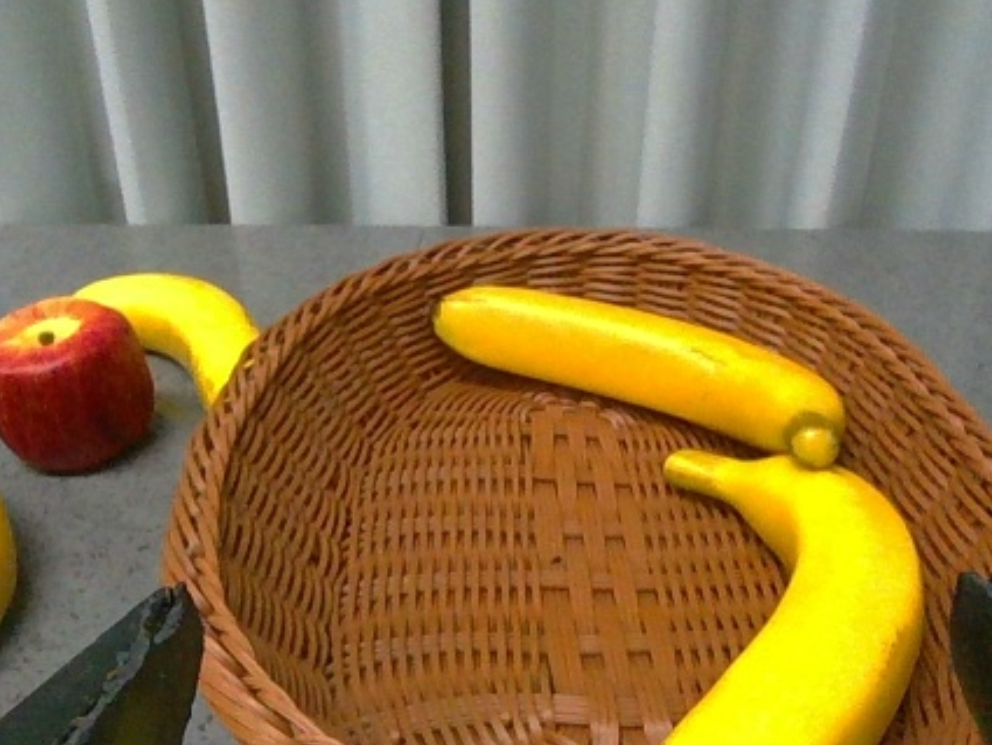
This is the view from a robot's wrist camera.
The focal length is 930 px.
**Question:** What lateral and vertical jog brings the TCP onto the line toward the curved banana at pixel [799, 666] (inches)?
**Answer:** 2.9 right, 4.2 down

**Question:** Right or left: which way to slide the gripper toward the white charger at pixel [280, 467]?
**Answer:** Not in the image.

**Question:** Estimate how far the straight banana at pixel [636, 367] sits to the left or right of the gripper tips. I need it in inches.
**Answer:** 2.3 right

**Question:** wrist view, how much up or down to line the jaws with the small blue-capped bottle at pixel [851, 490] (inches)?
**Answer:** Not visible.

